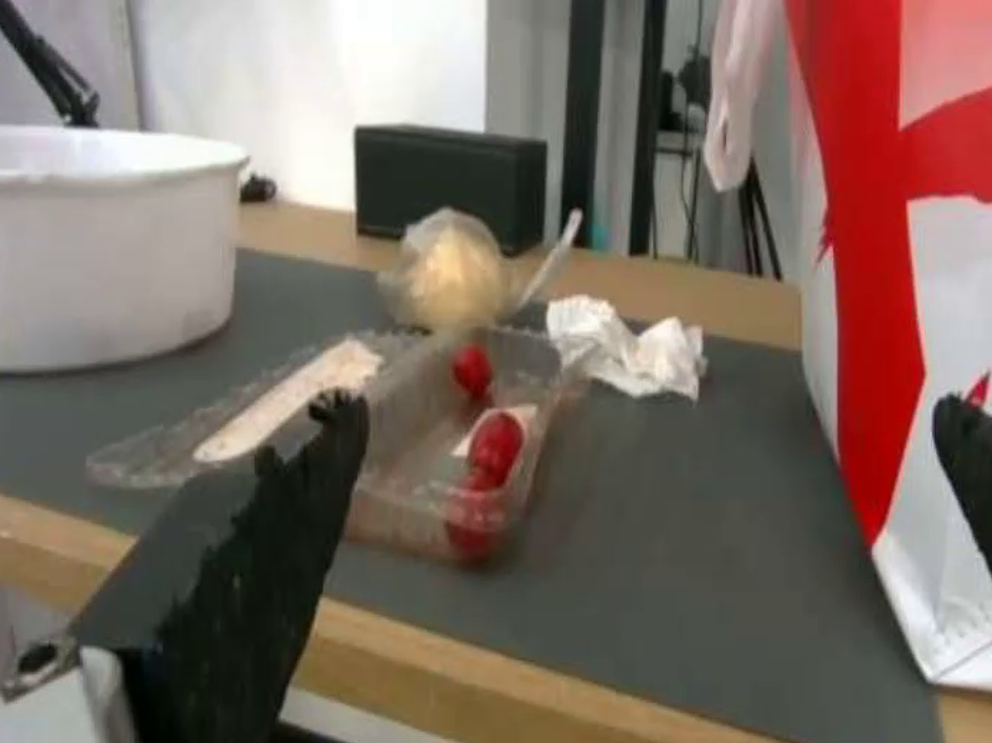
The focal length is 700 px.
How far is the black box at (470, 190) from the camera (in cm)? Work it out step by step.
True size: about 22.4 cm
Opposite edges: (356, 178), (544, 199)
Apparent size = sqrt((544 - 356)^2 + (199 - 178)^2) = 189 px
Distance from the camera = focal length * true size / apparent size = 700 * 22.4 / 189 = 83.0 cm
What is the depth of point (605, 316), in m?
0.487
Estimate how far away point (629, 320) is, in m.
0.608
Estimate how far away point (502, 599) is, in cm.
28.5
